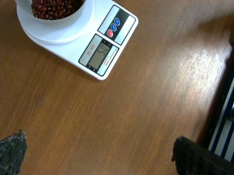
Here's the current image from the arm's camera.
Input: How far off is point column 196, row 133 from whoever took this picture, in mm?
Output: 328 mm
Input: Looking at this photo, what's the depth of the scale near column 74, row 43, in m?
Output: 0.294 m
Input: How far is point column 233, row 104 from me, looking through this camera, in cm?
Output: 32.3 cm
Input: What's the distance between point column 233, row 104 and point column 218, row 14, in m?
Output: 0.204 m
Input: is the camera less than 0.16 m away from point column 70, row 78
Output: Nope
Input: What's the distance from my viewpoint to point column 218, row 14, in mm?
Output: 376 mm
